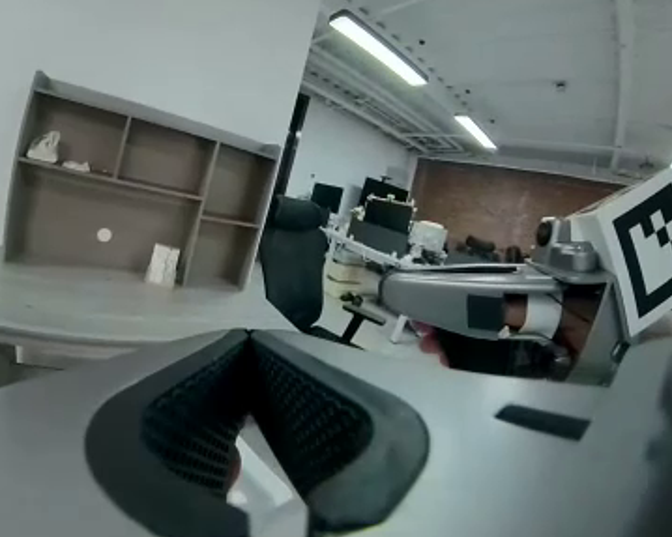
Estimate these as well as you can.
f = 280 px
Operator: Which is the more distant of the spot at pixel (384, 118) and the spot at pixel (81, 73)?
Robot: The spot at pixel (384, 118).
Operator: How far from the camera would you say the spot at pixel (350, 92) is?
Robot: Roughly 385 centimetres.
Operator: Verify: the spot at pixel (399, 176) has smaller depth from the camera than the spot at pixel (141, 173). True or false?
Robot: False.
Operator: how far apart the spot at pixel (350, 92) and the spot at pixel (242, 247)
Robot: Roughly 381 centimetres.
